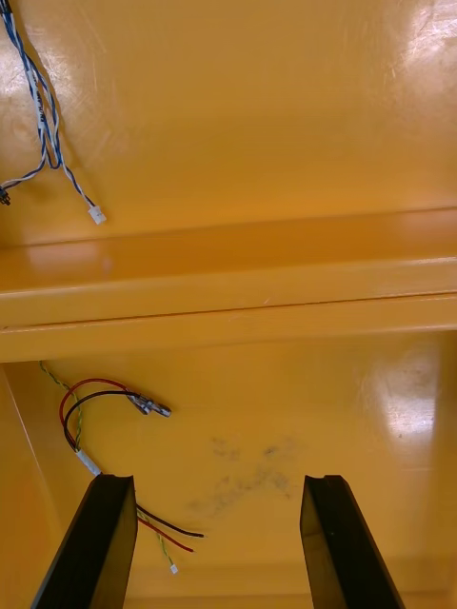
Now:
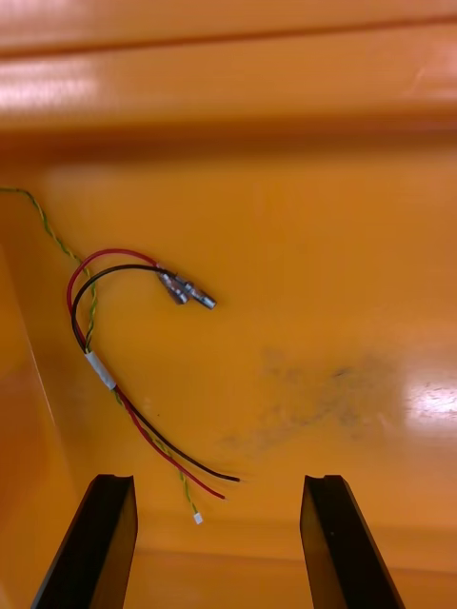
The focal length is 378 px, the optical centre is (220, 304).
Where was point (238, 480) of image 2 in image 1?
[202, 535]
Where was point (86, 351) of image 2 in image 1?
[76, 450]
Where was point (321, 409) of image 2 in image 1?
[259, 478]
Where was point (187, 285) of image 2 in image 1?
[148, 402]
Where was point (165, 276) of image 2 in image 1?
[132, 396]
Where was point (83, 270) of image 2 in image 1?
[71, 394]
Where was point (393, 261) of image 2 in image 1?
[295, 375]
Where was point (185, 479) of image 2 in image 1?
[161, 538]
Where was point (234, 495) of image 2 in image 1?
[200, 548]
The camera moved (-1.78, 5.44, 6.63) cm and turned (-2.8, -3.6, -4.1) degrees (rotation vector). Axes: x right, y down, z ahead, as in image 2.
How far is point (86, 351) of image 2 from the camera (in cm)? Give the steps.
Same point in image 1: (76, 450)
Lens distortion: small
Corrected for the turn = (76, 450) rotated by (2.8, 3.6, 4.1) degrees = (96, 417)
Disparity in y = 417 - 351 = 66 px
Pixels from centre = 417 - 304 = 113 px
Depth = (focal length * move down - pixels from centre * move ahead) / disparity = (378 * 5.44 - 113 * 6.63) / 66 = (2056.32 - 749.19) / 66 = 1307.13 / 66 = 19.8 cm
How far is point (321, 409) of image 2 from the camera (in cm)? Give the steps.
Same point in image 1: (259, 478)
Lens distortion: small
Corrected for the turn = (259, 478) rotated by (2.8, 3.6, 4.1) degrees = (270, 460)
Disparity in x = 270 - 321 = -51 px
Pixels from centre = 270 - 220 = 50 px
Depth = (focal length * move right - pixels from centre * move ahead) / disparity = (378 * (-1.78) - 50 * 6.63) / (-51) = (-672.84 - 331.5) / (-51) = -1004.34 / (-51) = 19.7 cm
